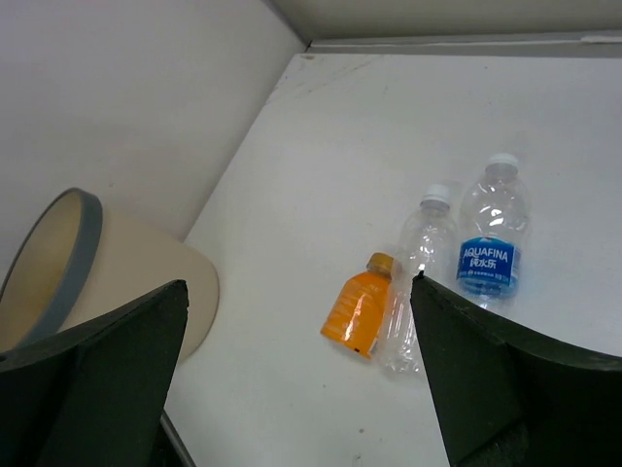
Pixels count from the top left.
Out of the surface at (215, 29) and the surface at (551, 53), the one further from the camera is the surface at (215, 29).
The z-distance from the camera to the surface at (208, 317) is 0.621 meters.
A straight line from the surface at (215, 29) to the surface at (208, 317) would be 0.525 meters long.
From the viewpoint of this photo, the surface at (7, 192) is 0.600 meters away.
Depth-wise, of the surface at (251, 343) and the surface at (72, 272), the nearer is the surface at (72, 272).
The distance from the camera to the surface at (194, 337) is 0.610 meters.
